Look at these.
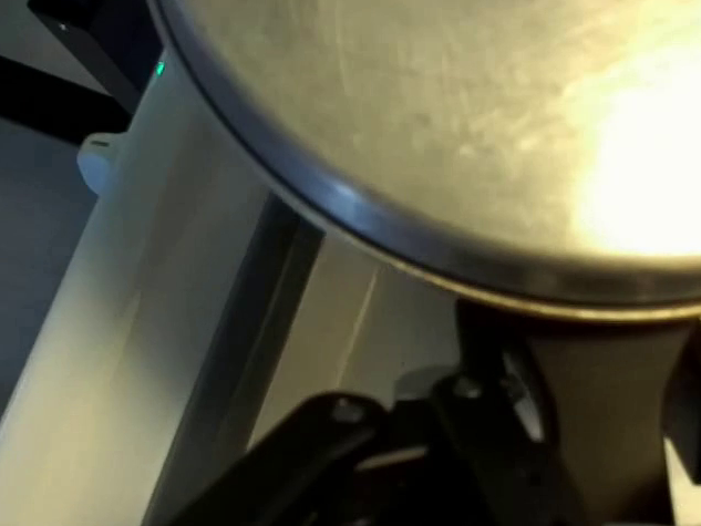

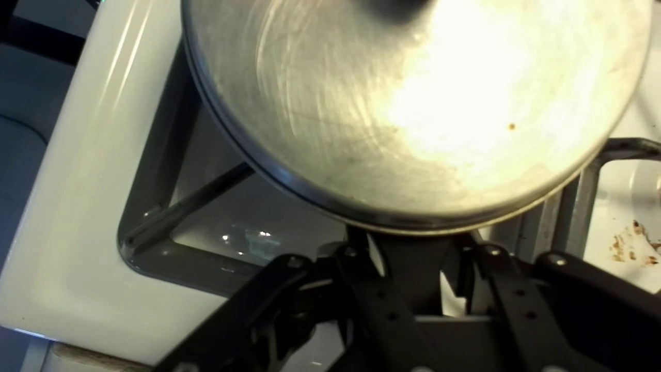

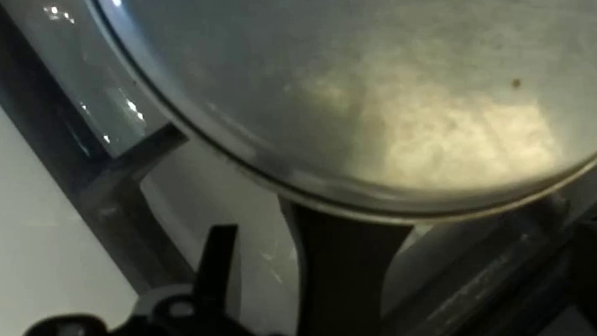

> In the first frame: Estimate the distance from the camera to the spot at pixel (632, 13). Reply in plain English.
Measured from the camera, the spot at pixel (632, 13) is 11.3 cm away.
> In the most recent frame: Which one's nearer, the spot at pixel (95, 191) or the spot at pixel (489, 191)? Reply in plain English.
Comparing the spot at pixel (95, 191) with the spot at pixel (489, 191), the nearer to the camera is the spot at pixel (489, 191).
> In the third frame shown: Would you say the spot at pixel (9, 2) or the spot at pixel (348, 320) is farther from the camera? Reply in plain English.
Looking at the spot at pixel (9, 2) and the spot at pixel (348, 320), the one further back is the spot at pixel (9, 2).
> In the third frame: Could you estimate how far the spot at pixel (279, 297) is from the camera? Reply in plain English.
The spot at pixel (279, 297) sits 21.9 cm from the camera.
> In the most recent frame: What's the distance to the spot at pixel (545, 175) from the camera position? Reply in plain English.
The distance from the camera to the spot at pixel (545, 175) is 13.6 cm.
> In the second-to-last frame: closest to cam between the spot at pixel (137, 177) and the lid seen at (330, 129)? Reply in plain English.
Looking at the spot at pixel (137, 177) and the lid seen at (330, 129), what sits nearer the lens is the lid seen at (330, 129).
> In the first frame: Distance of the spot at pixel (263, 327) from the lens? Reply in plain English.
The picture puts the spot at pixel (263, 327) at a depth of 24.5 cm.
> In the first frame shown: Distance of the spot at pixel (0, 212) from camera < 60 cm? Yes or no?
no
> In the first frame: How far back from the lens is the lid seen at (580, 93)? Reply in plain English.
The estimated depth of the lid seen at (580, 93) from the camera is 11.3 cm.
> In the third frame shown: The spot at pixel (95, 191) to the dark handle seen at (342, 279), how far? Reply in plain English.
Between the spot at pixel (95, 191) and the dark handle seen at (342, 279), the distance is 9.4 cm.
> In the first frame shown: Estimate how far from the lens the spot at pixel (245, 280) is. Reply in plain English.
From the lens, the spot at pixel (245, 280) is about 24.7 cm away.
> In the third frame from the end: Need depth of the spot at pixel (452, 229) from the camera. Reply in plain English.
From the lens, the spot at pixel (452, 229) is about 11.2 cm away.
